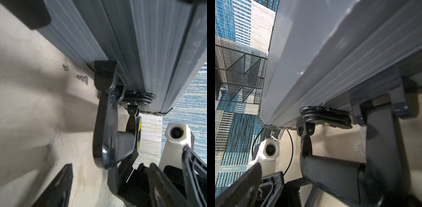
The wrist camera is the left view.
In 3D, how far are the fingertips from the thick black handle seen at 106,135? Around 35 mm to the thick black handle seen at 106,135.
